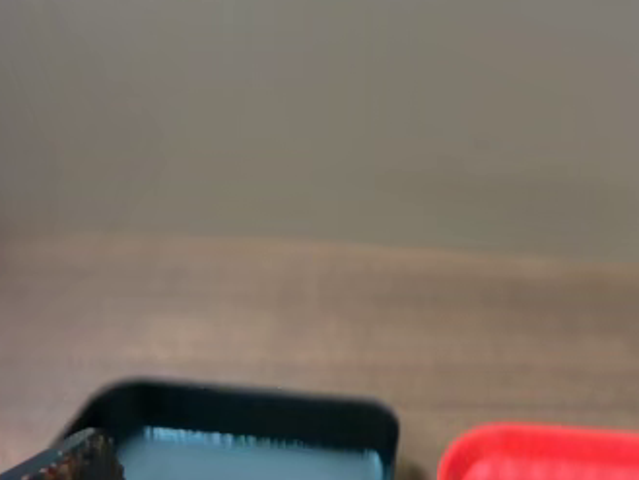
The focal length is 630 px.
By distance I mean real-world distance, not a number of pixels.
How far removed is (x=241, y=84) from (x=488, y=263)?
0.29 meters

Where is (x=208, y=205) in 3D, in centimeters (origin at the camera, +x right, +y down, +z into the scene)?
(-10.7, -3.5, 66.4)

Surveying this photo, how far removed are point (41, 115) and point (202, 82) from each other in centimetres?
16.1

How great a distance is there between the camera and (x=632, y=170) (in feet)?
1.86

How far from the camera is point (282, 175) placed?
63.5 cm

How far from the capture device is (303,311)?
549 millimetres

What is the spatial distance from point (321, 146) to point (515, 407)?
12.17 inches

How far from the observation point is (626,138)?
1.822ft

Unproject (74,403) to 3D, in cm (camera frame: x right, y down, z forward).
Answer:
(-16.1, 11.0, 46.0)

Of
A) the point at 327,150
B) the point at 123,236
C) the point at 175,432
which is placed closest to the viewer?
the point at 175,432

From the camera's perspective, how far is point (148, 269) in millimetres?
624

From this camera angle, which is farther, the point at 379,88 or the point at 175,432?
the point at 379,88

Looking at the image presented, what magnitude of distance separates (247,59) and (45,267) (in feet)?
0.87

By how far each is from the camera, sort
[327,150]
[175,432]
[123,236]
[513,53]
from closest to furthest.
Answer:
[175,432] → [513,53] → [327,150] → [123,236]

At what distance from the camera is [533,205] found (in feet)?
1.98

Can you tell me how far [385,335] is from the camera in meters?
0.51

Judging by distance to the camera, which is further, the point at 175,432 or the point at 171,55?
the point at 171,55

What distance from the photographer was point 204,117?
0.62 meters

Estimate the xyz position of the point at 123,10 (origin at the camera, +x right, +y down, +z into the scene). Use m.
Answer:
(-0.166, -0.200, 0.589)

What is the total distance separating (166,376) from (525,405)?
259mm

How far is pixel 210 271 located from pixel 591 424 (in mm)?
366

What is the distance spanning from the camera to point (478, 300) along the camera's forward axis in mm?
553

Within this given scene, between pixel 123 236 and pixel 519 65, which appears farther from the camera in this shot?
pixel 123 236
